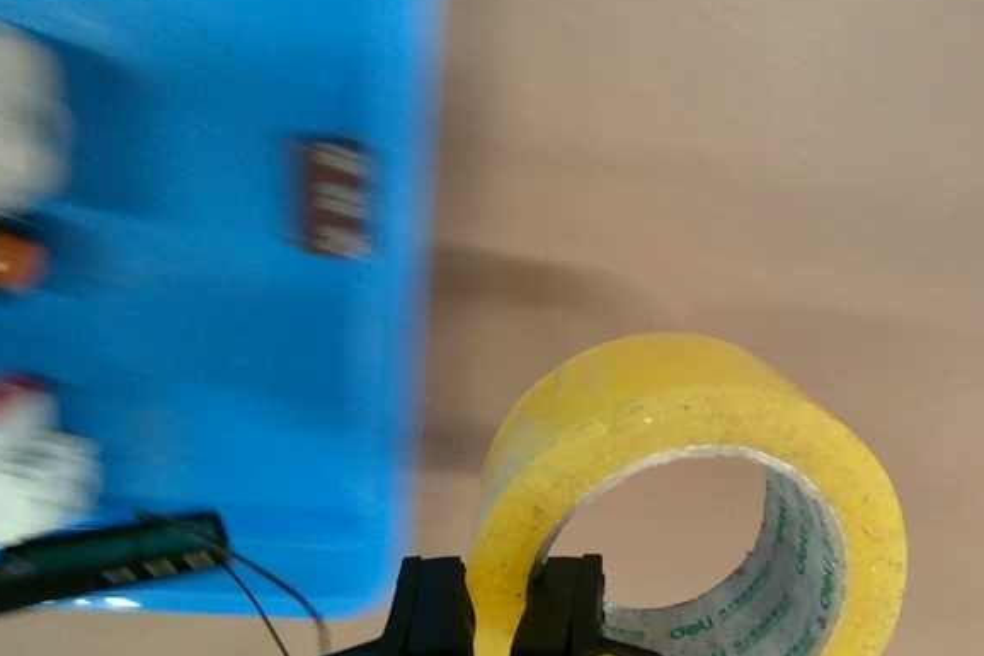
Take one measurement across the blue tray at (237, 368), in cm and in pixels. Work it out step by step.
Actual size ~ 16.0 cm
Opposite edges: (48, 281), (424, 281)
Size in pixels = 424 - 48 = 376 px
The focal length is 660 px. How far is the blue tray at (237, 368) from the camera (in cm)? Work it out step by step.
Distance from the camera = focal length * actual size / size in pixels = 660 * 16.0 / 376 = 28.1 cm
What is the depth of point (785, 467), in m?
0.135
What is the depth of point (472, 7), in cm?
24.4
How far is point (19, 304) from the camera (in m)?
0.283
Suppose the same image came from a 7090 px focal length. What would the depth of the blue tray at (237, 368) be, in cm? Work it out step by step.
Distance from the camera = focal length * actual size / size in pixels = 7090 * 16.0 / 376 = 301.7 cm
